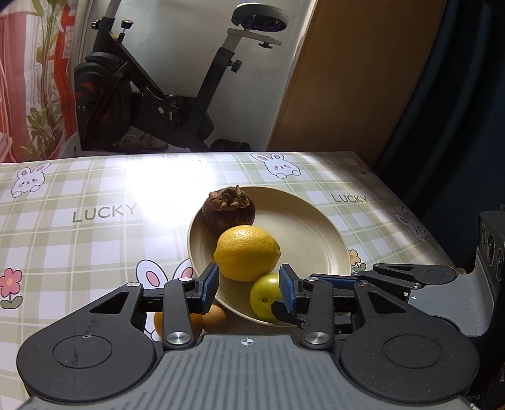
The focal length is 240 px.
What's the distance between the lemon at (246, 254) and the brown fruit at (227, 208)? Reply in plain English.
Approximately 54mm.
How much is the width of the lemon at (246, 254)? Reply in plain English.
Looks like 58mm.
